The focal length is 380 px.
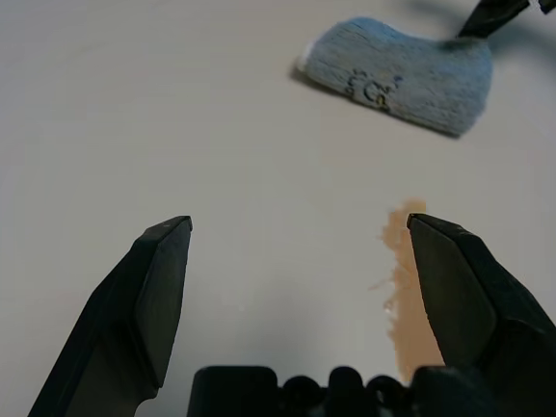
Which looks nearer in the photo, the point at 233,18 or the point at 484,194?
the point at 484,194

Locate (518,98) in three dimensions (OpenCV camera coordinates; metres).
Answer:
(0.243, -0.111, 0.387)

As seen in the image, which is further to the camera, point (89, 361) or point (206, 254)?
point (206, 254)

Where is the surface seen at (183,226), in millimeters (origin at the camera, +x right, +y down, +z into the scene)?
(-29, 6, 116)

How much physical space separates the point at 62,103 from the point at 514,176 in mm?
369

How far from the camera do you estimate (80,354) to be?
69mm

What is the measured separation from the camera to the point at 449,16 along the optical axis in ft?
1.599

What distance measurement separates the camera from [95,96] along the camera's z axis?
1.025ft

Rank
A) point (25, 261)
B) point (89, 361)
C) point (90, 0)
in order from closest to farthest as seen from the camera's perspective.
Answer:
point (89, 361) → point (25, 261) → point (90, 0)

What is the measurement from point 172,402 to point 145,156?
170 millimetres

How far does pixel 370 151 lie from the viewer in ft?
1.018

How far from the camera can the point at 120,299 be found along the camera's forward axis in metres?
0.080

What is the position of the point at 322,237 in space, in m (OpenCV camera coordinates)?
(0.029, 0.019, 0.250)

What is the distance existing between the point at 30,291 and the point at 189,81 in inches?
8.53

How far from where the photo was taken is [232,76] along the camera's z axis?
1.158 ft

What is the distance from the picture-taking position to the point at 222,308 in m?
0.211

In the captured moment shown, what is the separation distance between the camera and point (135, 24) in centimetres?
39.1

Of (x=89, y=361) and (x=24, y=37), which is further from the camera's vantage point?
(x=24, y=37)

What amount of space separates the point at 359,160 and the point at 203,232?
0.451ft

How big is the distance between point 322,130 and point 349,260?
12.6cm

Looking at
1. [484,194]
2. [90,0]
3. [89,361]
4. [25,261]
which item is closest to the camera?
[89,361]

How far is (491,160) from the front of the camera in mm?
320

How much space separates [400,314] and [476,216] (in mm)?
108
